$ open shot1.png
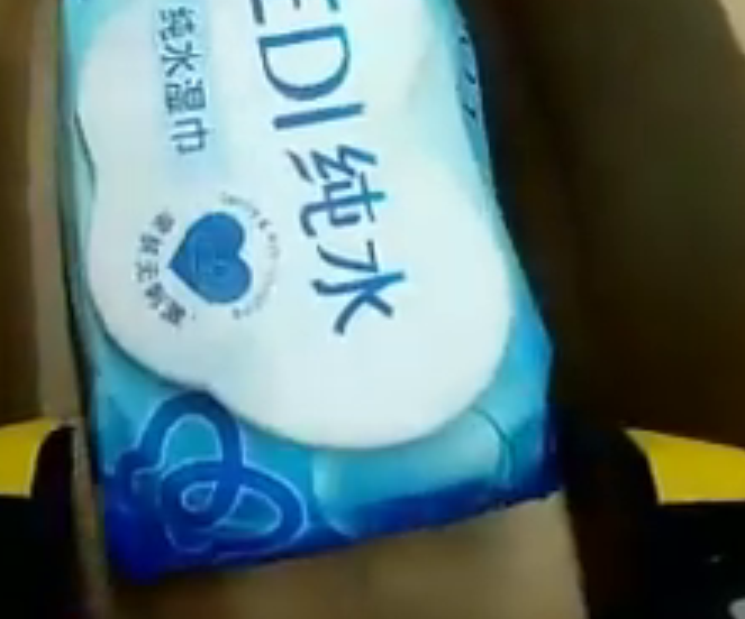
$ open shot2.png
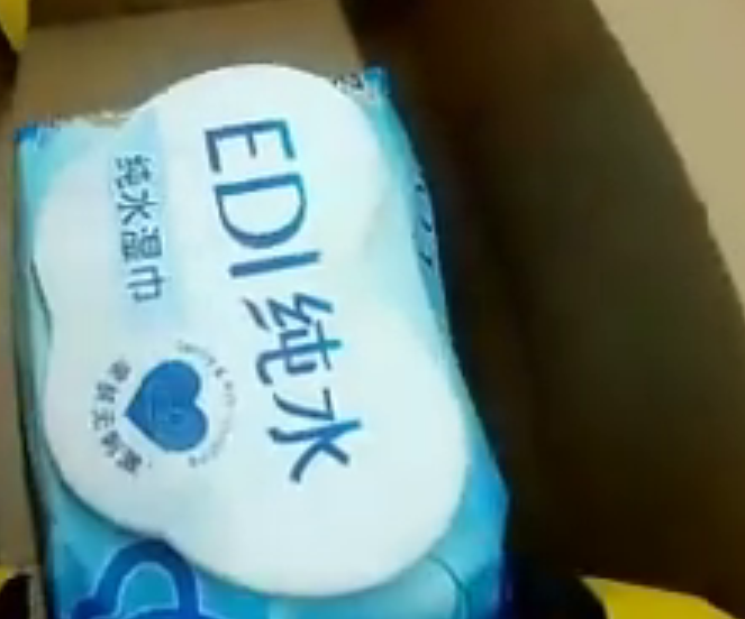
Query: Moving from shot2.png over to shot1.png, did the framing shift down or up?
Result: down
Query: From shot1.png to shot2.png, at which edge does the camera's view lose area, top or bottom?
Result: bottom
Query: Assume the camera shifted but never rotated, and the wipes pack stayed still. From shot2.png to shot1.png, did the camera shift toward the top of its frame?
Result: no
